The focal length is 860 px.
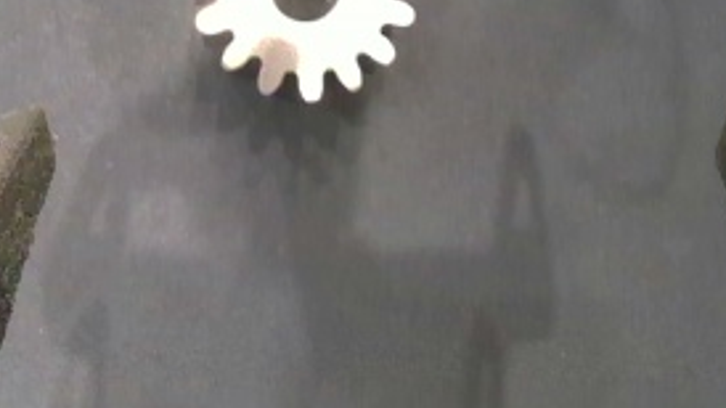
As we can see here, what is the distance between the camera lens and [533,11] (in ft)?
0.738

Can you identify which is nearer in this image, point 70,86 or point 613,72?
point 70,86

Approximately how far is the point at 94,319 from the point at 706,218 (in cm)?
16.6

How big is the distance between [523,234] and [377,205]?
0.040 m

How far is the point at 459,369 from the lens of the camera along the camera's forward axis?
235mm

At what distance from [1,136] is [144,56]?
10.1 centimetres

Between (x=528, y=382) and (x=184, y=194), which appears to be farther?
(x=528, y=382)

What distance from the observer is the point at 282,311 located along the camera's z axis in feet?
0.741

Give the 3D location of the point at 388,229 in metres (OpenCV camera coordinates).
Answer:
(0.006, 0.006, 0.227)

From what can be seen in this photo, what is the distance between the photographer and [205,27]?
0.184 m

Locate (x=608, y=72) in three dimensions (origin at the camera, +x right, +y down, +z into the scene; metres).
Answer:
(0.064, -0.035, 0.230)

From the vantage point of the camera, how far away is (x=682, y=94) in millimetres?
234

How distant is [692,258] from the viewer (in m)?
0.241

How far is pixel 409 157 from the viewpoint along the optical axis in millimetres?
225

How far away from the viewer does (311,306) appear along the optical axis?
227 mm

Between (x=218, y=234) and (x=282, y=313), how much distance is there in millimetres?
27

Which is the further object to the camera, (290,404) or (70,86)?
(290,404)

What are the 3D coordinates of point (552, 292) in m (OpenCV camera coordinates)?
(0.050, 0.024, 0.236)

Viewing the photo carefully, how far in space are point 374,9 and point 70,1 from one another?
77 mm

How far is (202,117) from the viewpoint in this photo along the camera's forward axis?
216mm

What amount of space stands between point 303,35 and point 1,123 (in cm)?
8.0
